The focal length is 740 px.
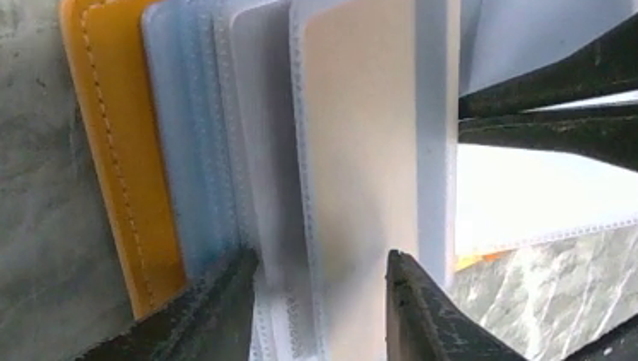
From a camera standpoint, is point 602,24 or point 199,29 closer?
point 199,29

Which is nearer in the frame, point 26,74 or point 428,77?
point 26,74

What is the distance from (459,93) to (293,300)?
69 mm

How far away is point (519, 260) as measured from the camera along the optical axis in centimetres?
23.4

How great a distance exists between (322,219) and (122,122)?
42 mm

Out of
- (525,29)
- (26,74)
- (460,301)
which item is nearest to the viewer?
(26,74)

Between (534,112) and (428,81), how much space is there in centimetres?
2.4

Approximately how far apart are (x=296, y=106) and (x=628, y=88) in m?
0.062

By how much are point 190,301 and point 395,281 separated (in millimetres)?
35

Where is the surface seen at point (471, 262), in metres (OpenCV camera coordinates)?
(0.045, 0.024, 0.215)

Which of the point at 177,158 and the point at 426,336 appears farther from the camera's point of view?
the point at 177,158

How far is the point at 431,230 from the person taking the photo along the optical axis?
0.578 feet

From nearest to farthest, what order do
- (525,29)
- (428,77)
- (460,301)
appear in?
(428,77) → (525,29) → (460,301)

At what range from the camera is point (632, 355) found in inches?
12.42

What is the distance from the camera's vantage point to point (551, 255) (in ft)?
0.805

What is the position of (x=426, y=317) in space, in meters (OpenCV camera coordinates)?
(0.015, 0.019, 0.104)

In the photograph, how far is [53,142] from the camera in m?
0.130

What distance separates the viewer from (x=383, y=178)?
157 millimetres

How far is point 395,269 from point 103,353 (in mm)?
55

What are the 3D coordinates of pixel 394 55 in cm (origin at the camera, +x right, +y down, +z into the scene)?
(1.5, -2.5, 14.7)

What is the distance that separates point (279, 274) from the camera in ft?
0.480

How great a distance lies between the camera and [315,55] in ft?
0.433

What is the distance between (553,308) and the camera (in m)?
0.260
